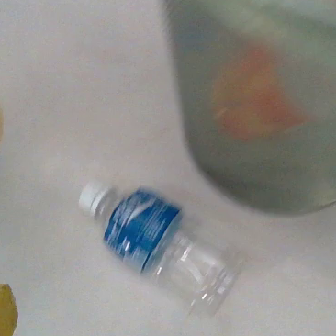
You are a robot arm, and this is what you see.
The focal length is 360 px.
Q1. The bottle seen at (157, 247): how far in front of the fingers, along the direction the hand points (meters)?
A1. In the gripper's forward direction, the gap from the tips to the bottle seen at (157, 247) measures 0.175 m.

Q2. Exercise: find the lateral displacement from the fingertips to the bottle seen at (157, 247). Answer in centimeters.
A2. To be in line with the bottle seen at (157, 247), the fingertips should slide 2.8 cm left.

